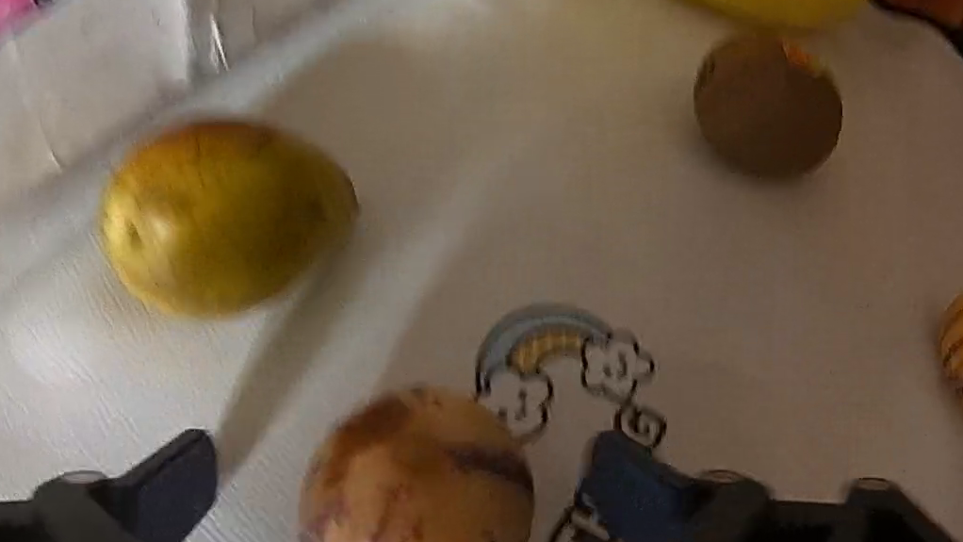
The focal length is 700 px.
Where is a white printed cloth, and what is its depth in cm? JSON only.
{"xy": [585, 204], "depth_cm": 22.9}
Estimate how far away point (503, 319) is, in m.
0.20
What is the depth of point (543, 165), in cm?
23.8
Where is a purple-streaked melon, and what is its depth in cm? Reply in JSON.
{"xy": [417, 505], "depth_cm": 11.8}
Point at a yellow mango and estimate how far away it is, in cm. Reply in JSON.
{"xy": [224, 215], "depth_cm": 15.2}
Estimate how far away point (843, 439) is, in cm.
18.1
